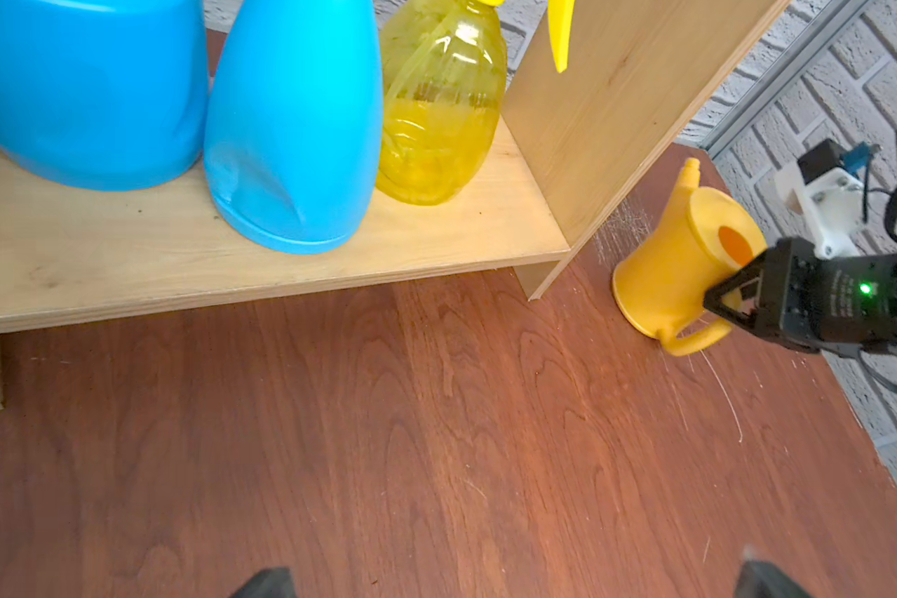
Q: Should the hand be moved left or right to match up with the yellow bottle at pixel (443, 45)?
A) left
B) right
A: A
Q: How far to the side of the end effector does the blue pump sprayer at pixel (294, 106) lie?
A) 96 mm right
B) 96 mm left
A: B
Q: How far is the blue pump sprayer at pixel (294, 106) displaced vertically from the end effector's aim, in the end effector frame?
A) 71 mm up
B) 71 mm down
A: A
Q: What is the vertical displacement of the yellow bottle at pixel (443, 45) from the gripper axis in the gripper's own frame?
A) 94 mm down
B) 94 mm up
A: B
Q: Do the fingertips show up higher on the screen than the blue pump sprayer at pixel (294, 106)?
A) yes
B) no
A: B
